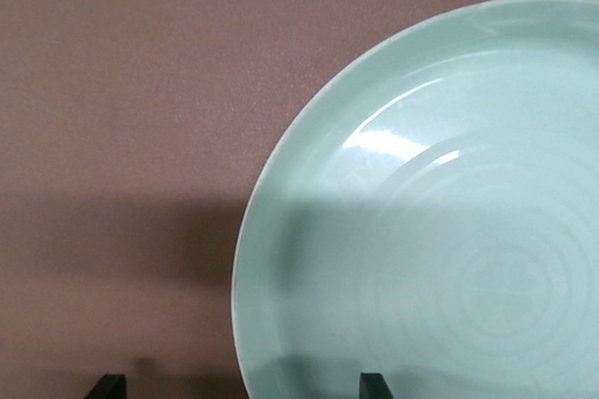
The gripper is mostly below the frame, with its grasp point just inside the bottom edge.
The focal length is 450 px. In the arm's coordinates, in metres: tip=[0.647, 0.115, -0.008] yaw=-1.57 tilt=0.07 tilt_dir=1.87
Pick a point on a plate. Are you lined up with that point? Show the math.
Plate: pixel (438, 241)
Spot straight below the gripper: (242, 388)
Error right in the image ≈ 0.069 m
Error up in the image ≈ 0.053 m
Image right, in the arm's axes = (cos(yaw), sin(yaw)) = (cos(-1.57), sin(-1.57)) = (0.001, -1.000)
Image up, in the arm's axes = (-sin(yaw), cos(yaw)) = (1.000, 0.001)
Move = error right * image right + error up * image up = 0.069 * (0.001, -1.000) + 0.053 * (1.000, 0.001) = (0.053, -0.069) m
Target = tip + move = (0.647, 0.115) + (0.053, -0.069) = (0.700, 0.046) m
Length of the move = sqrt(0.053^2 + (-0.069)^2) = 0.087 m
Lined up (within 0.02 m)? 0.087 >= 0.02, so no
